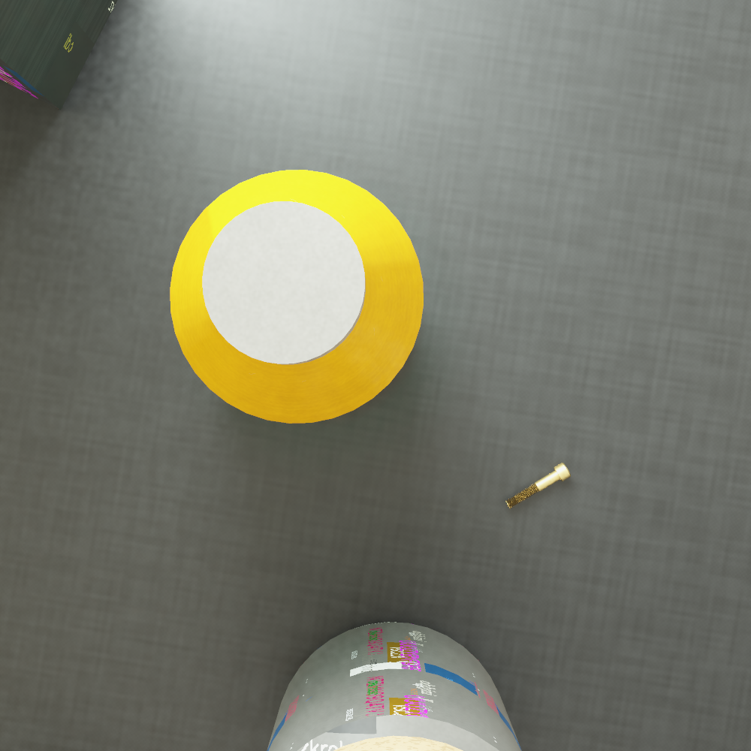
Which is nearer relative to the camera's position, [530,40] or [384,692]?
[384,692]

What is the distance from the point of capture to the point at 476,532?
42.8cm

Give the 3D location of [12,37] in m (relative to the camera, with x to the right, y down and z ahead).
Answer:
(-0.087, -0.080, 0.360)

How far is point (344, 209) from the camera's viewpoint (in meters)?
0.309

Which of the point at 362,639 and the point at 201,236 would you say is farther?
the point at 362,639

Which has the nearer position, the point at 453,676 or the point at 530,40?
the point at 453,676

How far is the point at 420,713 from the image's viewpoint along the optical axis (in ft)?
1.007

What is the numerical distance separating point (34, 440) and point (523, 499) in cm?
13.9

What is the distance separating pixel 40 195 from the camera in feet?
1.407

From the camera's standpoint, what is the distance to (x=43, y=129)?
42.9 cm

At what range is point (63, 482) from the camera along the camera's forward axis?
0.428m

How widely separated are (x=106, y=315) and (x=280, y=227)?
16.2 cm

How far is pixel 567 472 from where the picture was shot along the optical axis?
1.390 feet

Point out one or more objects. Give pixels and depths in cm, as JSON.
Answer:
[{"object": "bottle", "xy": [297, 296], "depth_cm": 27.8}]

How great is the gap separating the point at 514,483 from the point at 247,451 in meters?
0.076

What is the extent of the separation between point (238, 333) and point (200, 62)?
173 millimetres

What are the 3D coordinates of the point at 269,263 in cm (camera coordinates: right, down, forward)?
(-2.0, -2.1, 27.8)

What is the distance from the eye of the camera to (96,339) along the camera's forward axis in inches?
16.88
